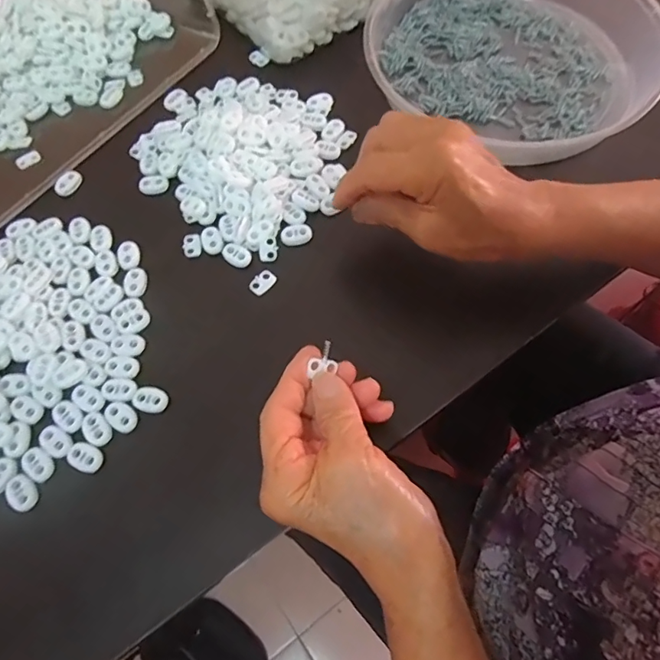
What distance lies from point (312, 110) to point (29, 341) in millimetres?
281

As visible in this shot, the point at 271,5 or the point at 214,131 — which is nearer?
the point at 214,131

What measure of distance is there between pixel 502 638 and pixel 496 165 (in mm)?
318

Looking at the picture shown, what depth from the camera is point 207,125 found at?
0.394 meters

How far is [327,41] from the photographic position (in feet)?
1.450

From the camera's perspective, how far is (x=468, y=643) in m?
0.234

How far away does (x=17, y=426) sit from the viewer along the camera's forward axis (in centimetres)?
30.8

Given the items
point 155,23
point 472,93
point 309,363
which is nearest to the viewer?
point 309,363

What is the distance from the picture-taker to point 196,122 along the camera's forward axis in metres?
0.404

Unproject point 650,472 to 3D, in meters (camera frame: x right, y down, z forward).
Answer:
(0.195, 0.086, 0.296)

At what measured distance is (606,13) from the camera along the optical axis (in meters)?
0.426

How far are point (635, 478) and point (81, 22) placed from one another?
0.568m

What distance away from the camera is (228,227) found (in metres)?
0.362

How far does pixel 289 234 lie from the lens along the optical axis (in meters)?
0.358

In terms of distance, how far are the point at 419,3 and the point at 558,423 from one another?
40.4cm

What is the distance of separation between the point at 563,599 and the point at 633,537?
54mm

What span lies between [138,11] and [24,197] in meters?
0.216

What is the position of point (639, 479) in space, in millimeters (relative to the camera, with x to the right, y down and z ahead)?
(189, 91, 297)

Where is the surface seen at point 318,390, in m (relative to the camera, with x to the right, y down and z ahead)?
(-0.006, 0.033, 0.264)

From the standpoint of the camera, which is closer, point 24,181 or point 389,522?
point 389,522

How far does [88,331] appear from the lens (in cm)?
33.5

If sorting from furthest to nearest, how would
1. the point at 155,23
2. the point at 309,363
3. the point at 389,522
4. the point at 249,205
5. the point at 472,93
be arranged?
1. the point at 155,23
2. the point at 472,93
3. the point at 249,205
4. the point at 309,363
5. the point at 389,522

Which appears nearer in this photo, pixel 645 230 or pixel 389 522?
pixel 389 522
